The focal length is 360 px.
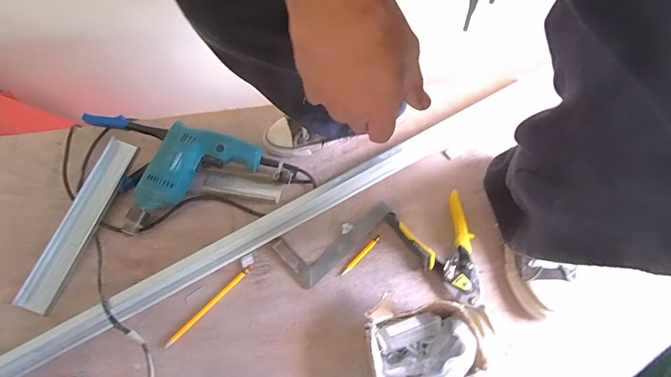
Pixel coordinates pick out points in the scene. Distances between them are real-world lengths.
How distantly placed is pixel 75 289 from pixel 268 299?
323 millimetres

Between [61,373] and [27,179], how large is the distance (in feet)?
1.24

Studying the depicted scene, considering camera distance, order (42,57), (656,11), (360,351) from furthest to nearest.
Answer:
(42,57)
(360,351)
(656,11)

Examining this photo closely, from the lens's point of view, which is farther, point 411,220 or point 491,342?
point 411,220

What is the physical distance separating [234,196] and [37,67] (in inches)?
42.32

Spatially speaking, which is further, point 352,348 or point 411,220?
point 411,220

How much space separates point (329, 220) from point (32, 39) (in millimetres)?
1230

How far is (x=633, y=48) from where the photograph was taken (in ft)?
1.03

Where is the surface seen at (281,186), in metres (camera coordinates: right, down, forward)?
(-0.101, -0.003, 0.672)

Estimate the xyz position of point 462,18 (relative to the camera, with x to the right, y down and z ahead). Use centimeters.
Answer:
(26.7, -35.6, 76.3)

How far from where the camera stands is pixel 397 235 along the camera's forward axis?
0.63 m

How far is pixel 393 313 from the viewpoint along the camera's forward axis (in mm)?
518

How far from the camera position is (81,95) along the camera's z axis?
1.36 m

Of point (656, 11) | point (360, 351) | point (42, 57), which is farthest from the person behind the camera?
point (42, 57)

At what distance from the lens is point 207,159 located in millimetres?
657

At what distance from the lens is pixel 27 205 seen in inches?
26.60

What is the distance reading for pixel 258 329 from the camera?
22.16 inches

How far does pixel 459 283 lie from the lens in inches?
22.42

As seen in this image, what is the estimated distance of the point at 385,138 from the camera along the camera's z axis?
1.101 feet

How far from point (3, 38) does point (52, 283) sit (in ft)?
3.18

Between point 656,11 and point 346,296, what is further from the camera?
point 346,296

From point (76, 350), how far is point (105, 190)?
0.26 metres

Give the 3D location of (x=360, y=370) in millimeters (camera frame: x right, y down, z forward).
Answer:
(37, 266, 533)
